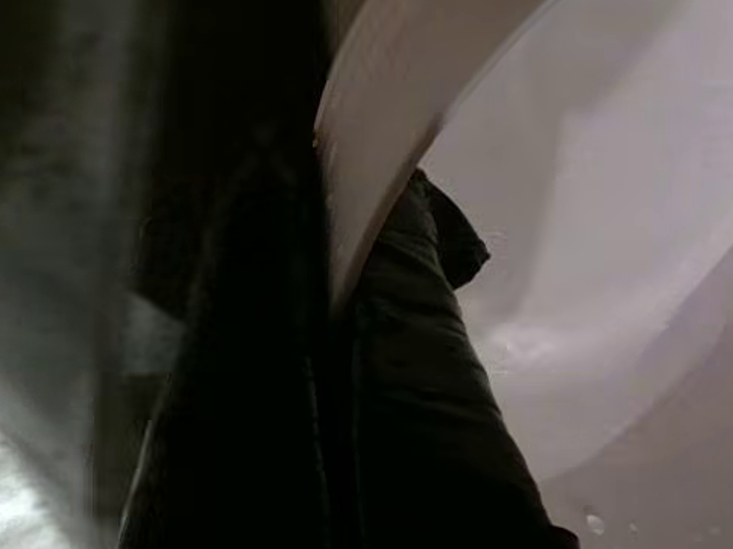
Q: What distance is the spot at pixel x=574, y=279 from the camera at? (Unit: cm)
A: Maybe 19.3 cm.
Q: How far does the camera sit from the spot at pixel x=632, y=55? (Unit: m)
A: Roughly 0.171 m.
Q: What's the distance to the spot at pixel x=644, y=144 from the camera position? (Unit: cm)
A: I'd estimate 18.1 cm.
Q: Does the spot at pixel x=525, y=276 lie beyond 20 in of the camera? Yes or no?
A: No
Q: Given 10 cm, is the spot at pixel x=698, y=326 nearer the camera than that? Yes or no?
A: No
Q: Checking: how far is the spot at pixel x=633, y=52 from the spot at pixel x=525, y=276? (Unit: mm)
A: Approximately 44 mm.
